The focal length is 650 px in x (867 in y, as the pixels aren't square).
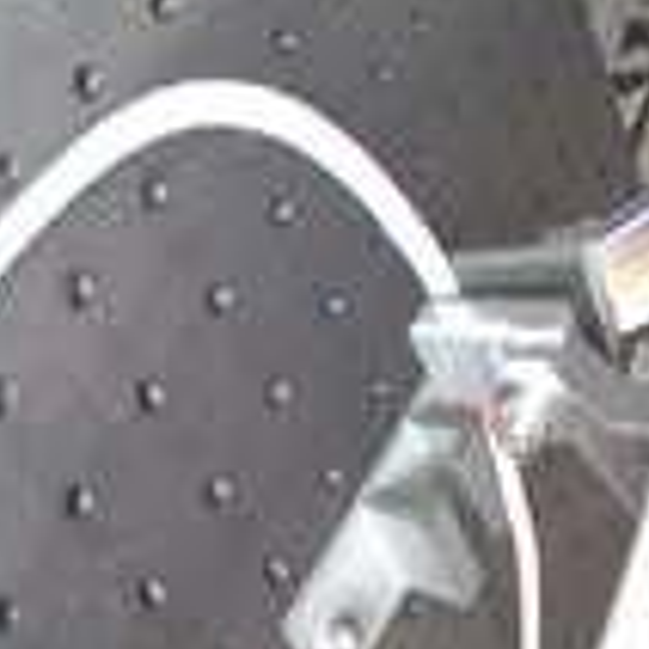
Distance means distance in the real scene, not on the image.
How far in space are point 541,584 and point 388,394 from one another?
10.9 cm

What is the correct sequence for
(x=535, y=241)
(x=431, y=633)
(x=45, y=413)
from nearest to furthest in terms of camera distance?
(x=45, y=413) → (x=431, y=633) → (x=535, y=241)

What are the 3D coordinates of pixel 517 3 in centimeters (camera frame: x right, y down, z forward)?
(7.8, -9.7, 24.5)

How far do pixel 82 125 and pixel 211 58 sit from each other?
3.8 centimetres

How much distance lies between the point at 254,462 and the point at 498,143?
0.131 m

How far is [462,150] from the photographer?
0.724 feet

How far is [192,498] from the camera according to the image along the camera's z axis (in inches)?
6.22

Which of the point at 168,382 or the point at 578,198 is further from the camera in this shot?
the point at 578,198

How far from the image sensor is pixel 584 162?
0.272 meters

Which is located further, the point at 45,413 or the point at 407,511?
the point at 407,511

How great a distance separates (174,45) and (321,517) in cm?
10.4

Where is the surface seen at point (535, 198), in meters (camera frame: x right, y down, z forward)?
(0.084, -0.037, 0.248)

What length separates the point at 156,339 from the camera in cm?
15.3

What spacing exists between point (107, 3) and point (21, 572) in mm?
102

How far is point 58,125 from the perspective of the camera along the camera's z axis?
138 millimetres

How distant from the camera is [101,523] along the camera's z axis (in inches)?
5.64

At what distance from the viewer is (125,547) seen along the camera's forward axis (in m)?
0.147

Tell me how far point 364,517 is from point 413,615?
0.040 m

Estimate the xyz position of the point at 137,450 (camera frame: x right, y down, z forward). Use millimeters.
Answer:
(-44, 22, 149)

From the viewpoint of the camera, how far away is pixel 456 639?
218 mm

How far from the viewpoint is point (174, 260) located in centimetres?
15.6

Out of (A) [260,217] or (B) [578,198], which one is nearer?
(A) [260,217]

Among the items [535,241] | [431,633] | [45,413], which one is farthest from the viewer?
[535,241]
